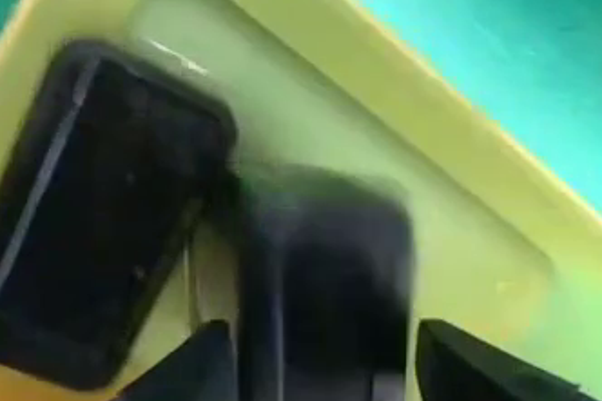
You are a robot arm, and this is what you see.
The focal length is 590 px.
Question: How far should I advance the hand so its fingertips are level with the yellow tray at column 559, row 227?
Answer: 10.0 cm

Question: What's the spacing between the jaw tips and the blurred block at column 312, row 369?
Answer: 0.6 cm

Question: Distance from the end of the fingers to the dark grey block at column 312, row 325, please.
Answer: 0.7 cm

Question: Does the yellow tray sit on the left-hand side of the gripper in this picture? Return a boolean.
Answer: False

